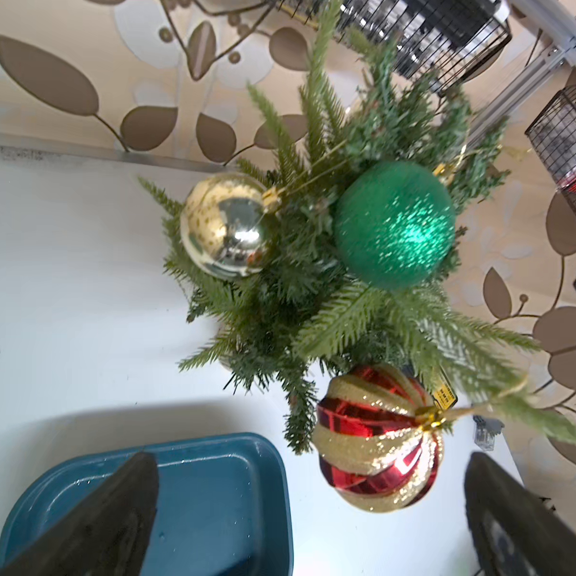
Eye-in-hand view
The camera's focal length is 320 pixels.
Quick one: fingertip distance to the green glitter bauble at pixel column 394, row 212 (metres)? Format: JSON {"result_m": 0.099}
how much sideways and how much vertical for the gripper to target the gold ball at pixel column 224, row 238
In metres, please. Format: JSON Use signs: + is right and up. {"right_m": -0.045, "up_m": 0.034}
